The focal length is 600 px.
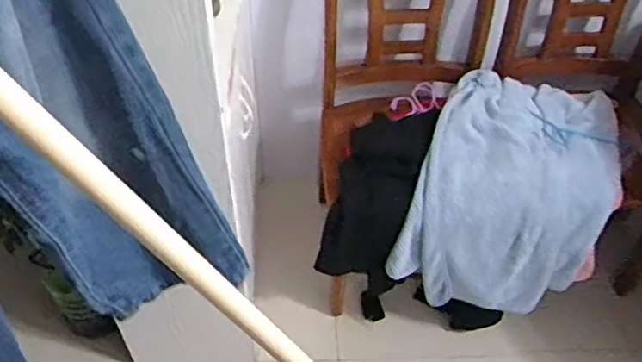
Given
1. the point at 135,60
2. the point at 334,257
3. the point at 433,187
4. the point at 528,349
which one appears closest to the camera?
the point at 135,60

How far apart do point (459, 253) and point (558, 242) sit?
0.693 feet

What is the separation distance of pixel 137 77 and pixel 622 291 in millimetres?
1373

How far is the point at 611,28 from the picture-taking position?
52.24 inches

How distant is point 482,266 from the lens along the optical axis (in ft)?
4.277

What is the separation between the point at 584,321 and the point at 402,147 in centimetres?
66.9

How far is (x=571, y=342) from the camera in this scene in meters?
1.559

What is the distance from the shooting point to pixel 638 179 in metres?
1.277

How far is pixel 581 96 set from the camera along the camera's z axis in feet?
4.783

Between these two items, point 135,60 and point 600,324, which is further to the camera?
point 600,324

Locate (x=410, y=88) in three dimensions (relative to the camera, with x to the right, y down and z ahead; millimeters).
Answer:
(221, -230, 1495)

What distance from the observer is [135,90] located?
0.524 metres

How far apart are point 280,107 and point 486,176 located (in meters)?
0.642

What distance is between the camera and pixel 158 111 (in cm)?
54.9

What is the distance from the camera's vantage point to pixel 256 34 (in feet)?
5.049

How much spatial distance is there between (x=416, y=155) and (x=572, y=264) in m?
0.424

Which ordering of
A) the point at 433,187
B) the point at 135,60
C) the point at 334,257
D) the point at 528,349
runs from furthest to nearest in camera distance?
the point at 528,349 → the point at 334,257 → the point at 433,187 → the point at 135,60

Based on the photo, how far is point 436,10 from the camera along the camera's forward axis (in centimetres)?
138.6

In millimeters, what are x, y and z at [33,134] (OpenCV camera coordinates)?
(-147, -24, 308)

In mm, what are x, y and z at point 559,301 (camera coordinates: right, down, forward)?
(586, 295, 1478)

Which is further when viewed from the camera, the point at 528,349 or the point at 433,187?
the point at 528,349

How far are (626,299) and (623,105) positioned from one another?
0.477m
